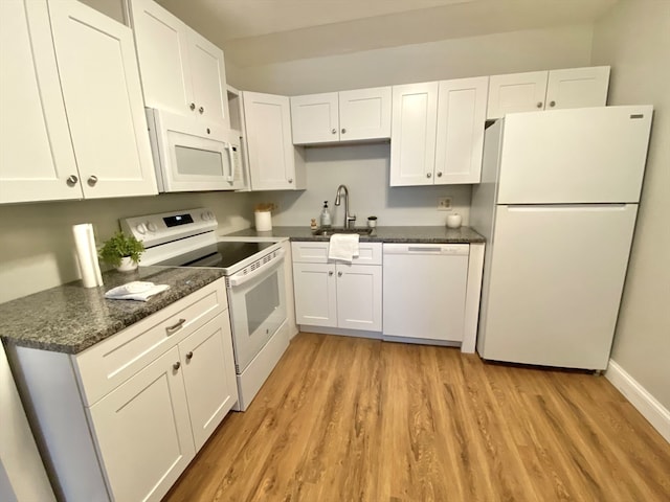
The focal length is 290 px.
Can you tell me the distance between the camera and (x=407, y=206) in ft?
8.92

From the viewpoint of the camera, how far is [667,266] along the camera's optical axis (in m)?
1.55

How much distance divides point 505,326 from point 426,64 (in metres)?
2.18

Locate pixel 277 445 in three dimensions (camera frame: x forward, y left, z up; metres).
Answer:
(1.54, 0.30, -1.03)

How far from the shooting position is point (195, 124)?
166cm

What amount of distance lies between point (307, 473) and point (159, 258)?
1.44m

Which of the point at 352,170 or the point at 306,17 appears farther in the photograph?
the point at 352,170

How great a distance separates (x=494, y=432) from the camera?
5.16 feet

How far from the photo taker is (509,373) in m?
2.05

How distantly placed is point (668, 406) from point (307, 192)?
2828 millimetres

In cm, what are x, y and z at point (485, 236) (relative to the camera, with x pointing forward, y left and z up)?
(212, -109, 10)

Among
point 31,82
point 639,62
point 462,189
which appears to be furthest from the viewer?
point 462,189

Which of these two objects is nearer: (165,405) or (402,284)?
(165,405)

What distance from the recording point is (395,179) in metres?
2.39

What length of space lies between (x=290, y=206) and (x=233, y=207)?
0.56 metres

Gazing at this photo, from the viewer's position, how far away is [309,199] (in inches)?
115

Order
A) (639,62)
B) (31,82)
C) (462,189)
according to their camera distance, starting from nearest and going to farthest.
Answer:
(31,82) < (639,62) < (462,189)

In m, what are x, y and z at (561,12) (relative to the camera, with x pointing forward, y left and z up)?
(2.05, -1.60, 1.69)

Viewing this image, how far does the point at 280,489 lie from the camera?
4.32ft

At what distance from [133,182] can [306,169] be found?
1.71 meters

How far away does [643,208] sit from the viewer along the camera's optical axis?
5.59 ft

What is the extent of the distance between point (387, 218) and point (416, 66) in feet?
4.26

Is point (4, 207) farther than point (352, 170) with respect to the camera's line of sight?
No
